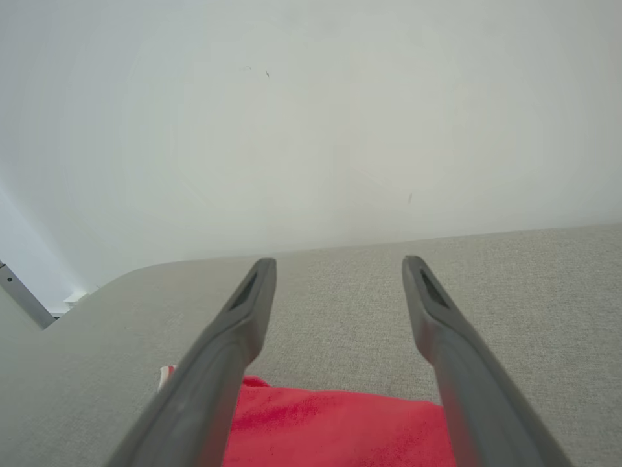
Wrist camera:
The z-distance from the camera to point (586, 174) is 38.9 centimetres.
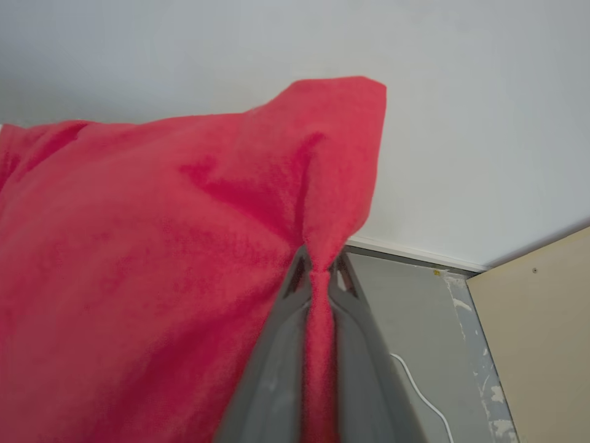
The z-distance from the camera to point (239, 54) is 34.8 centimetres.
